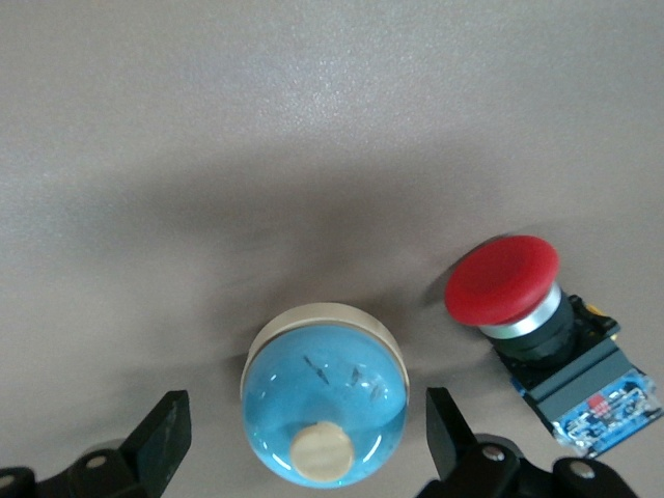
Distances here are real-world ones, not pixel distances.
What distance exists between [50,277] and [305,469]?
11.2 cm

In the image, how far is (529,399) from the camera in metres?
0.138

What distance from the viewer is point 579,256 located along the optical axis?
0.477 feet

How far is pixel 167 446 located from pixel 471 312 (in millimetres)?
106

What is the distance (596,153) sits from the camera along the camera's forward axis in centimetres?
13.6

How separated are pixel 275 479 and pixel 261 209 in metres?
0.116

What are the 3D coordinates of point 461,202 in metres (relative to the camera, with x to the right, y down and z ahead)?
(0.044, -0.017, 0.139)

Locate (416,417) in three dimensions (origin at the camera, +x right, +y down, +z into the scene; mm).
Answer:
(33, 68, 162)

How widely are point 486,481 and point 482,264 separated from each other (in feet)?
0.210

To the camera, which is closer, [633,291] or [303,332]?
[303,332]

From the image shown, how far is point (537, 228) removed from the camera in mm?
142

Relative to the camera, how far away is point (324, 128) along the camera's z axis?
5.20 inches

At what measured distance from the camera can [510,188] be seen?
0.454ft

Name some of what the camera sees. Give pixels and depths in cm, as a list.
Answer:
- red push button [505, 280]: 11.9 cm

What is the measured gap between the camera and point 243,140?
0.436ft

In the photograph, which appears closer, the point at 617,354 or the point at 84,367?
the point at 617,354

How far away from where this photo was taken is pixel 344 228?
0.463ft
